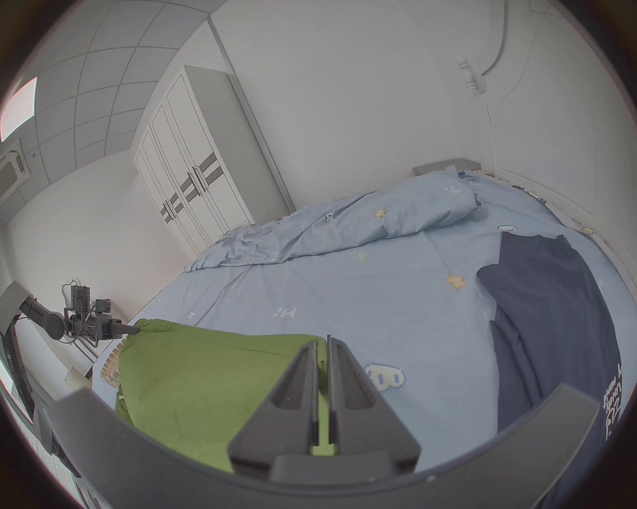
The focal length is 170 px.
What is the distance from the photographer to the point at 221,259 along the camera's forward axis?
795 mm

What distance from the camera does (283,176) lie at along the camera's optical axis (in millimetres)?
1529

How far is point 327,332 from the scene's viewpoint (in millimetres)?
270

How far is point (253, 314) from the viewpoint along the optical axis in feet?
1.24

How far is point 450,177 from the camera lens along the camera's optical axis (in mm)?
448

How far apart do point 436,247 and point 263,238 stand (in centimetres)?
59.4

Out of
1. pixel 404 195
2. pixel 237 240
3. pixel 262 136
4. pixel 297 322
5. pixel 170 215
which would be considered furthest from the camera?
pixel 170 215

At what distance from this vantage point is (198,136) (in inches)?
39.05

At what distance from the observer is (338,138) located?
1195 millimetres

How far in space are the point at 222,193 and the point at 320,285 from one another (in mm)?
1275

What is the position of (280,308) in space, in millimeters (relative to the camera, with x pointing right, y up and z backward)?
(-84, -118, -368)

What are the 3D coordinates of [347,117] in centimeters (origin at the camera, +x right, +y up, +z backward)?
(22.4, 104.7, -108.0)

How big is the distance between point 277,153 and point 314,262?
54.40 inches

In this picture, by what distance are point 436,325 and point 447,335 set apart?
22mm

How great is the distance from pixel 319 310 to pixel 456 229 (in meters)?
0.38

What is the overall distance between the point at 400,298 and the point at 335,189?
1.34 m

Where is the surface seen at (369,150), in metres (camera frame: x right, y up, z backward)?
(0.398, 0.801, -1.170)

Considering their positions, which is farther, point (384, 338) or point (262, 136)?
point (262, 136)

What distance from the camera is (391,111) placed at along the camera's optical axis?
95.2 centimetres

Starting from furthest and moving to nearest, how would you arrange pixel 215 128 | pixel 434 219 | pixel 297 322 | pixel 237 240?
pixel 215 128 > pixel 237 240 > pixel 434 219 > pixel 297 322

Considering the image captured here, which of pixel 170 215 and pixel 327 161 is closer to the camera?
pixel 327 161

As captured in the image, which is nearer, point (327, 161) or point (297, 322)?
point (297, 322)

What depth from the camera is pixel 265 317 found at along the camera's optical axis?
35.8 centimetres
